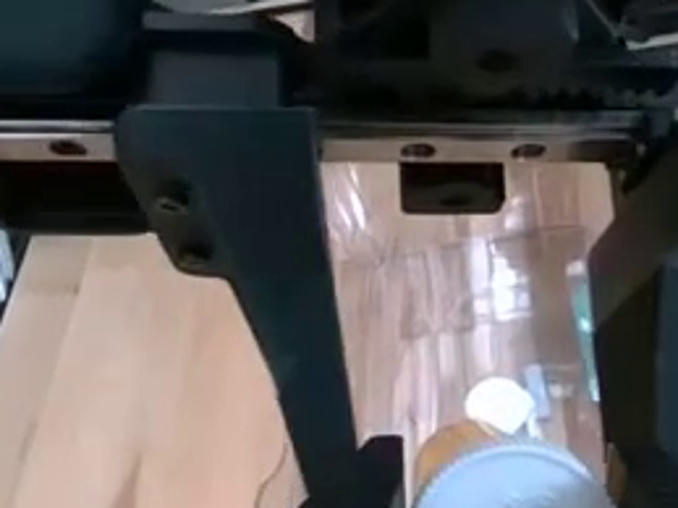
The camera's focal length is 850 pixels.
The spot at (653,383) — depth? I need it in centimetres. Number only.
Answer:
12.4
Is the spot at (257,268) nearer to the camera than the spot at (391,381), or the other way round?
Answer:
spot at (257,268)
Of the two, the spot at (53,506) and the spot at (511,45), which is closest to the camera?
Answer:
spot at (511,45)
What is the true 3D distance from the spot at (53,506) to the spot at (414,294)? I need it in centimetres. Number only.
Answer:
23.5
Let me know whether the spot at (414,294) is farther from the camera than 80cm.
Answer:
No.
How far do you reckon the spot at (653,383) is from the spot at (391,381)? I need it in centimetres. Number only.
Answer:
34.7
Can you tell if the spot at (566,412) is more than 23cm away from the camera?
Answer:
Yes.
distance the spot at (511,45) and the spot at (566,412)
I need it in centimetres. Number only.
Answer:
32.8
